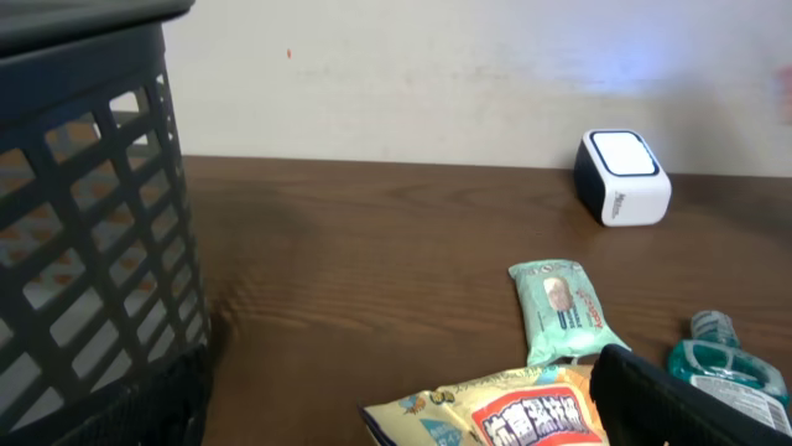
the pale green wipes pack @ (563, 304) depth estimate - 0.360 m.
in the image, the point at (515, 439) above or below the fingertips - Below.
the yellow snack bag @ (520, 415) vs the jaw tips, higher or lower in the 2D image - Lower.
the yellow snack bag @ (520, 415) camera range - 0.268 m.
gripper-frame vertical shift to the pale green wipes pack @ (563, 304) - 0.151 m down.
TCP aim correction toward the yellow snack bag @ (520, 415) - 0.082 m to the right and 0.161 m down.
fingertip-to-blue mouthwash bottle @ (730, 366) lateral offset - 0.261 m to the right.
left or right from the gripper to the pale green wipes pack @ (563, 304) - Right.
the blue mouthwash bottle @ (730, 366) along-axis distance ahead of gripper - 0.162 m.
